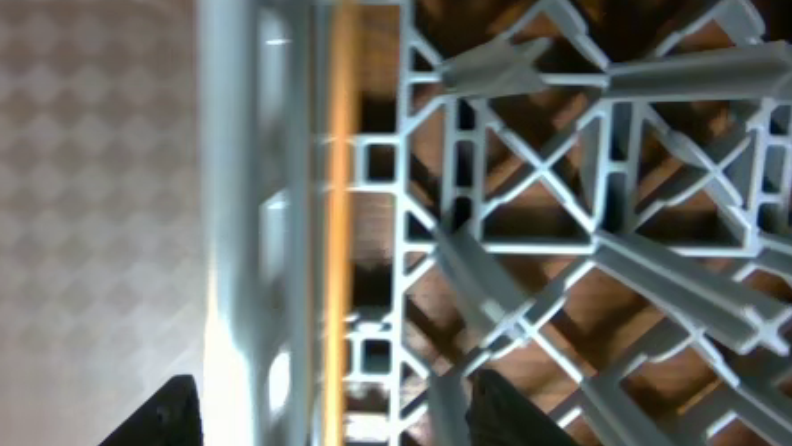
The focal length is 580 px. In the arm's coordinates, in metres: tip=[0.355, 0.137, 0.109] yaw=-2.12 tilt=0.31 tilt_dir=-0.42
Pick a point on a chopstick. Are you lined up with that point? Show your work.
Chopstick: at (341, 159)
Where the gripper would land: (350, 274)
Error right in the picture ≈ -0.003 m
Error up in the picture ≈ 0.039 m
Picture right, in the arm's axes = (cos(yaw), sin(yaw)) = (cos(-2.12), sin(-2.12)) = (-0.522, -0.853)
Picture up, in the arm's axes = (-sin(yaw), cos(yaw)) = (0.853, -0.522)
Move = error right * picture right + error up * picture up = -0.003 * (-0.522, -0.853) + 0.039 * (0.853, -0.522) = (0.035, -0.018) m
New position = tip + move = (0.355, 0.137) + (0.035, -0.018) = (0.390, 0.119) m
Length of the move = sqrt(0.035^2 + (-0.018)^2) = 0.039 m
Lined up (within 0.02 m)? 0.039 >= 0.02, so no
